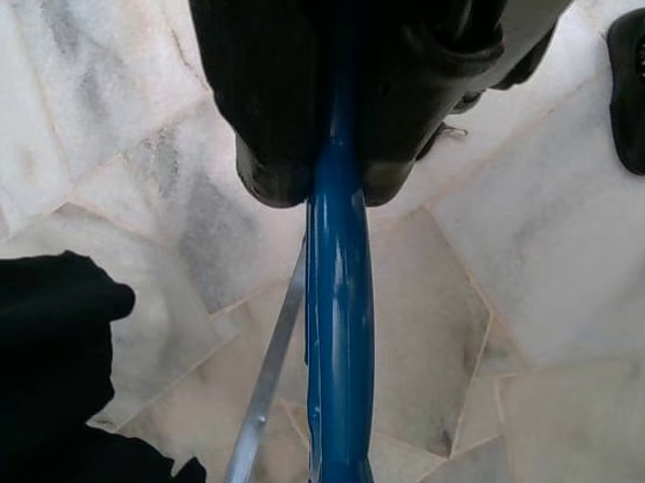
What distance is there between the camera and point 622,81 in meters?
0.552

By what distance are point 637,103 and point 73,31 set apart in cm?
75.2

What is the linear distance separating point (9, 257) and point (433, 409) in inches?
25.78

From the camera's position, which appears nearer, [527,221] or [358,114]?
[358,114]

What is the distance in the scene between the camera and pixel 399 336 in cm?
62.3

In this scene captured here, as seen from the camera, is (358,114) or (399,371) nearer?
(358,114)

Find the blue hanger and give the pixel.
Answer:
[338, 334]

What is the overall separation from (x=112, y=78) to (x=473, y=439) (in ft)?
2.322

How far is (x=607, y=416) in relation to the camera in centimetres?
59.8

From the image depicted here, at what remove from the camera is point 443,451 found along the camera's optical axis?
628mm

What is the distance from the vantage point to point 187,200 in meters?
0.647

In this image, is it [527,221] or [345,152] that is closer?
[345,152]

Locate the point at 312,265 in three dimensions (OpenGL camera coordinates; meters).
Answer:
(-0.002, -0.004, -0.083)

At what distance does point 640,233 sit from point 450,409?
32.8 cm

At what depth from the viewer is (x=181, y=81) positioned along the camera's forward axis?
0.637 m

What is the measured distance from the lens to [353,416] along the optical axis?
0.260ft

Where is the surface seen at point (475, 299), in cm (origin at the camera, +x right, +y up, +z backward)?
(20.0, -7.5, -60.6)

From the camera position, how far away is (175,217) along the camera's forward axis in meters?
0.650
